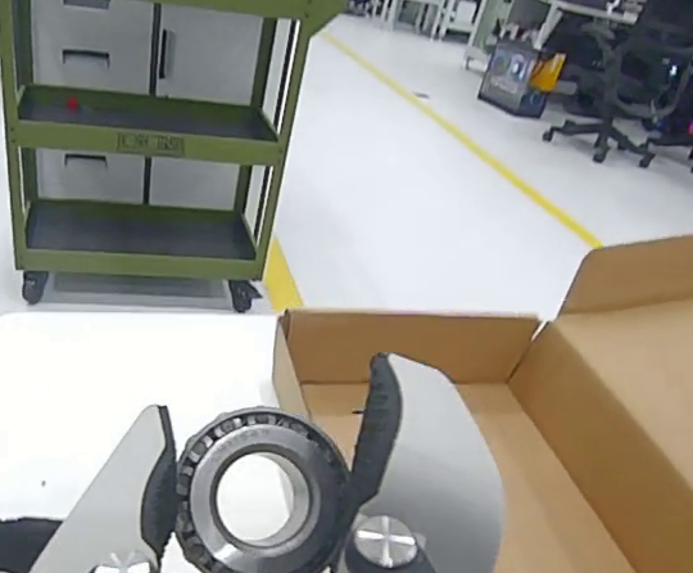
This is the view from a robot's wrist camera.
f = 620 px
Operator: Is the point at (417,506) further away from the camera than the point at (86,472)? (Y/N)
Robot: N
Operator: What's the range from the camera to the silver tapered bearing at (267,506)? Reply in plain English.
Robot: Its depth is about 36.8 centimetres.
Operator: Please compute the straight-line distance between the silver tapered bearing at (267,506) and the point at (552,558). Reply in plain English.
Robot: ~18.1 centimetres
